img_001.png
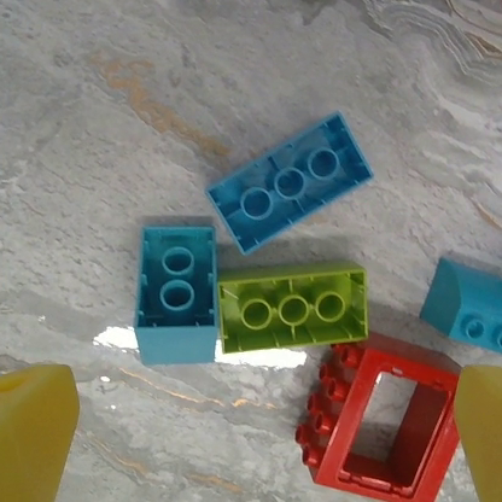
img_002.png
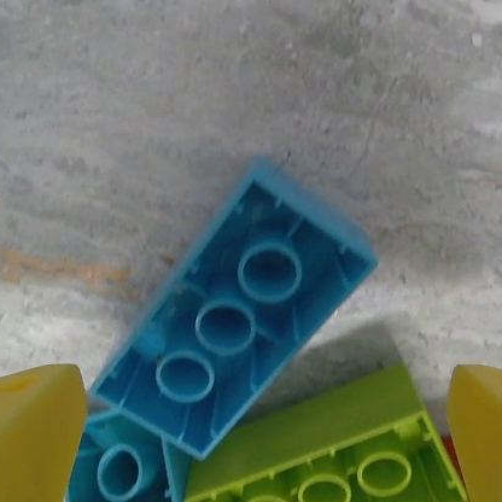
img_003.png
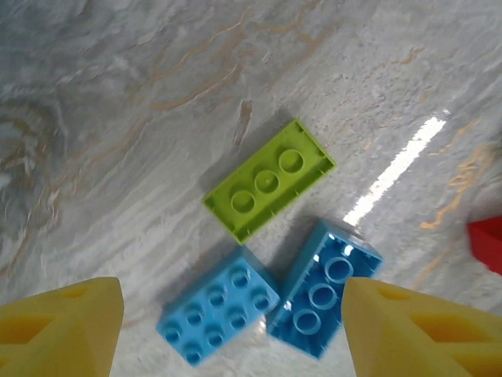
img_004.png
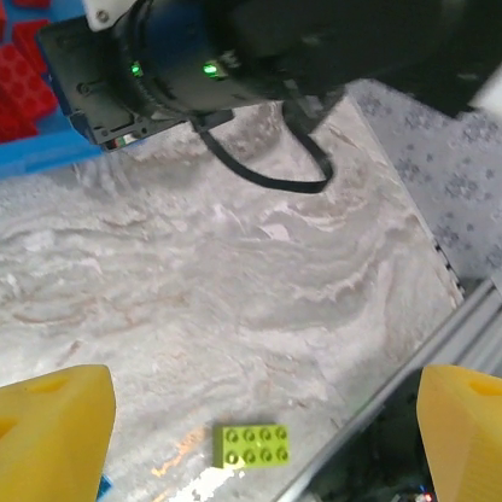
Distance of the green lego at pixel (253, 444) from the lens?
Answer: 15.5 inches
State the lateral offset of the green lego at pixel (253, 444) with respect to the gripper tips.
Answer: 0.3 inches to the left
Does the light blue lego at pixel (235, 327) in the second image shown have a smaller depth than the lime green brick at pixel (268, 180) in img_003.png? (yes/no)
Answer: yes
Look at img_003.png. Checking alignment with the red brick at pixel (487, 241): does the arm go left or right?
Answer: right
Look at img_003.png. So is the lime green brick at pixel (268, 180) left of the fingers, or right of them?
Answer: right
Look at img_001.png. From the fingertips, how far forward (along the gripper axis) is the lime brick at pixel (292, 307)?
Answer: 4.0 inches
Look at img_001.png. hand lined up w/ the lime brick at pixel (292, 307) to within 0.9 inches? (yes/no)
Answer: no
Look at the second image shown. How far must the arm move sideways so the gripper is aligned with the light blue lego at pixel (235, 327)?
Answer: 0.3 inches to the left
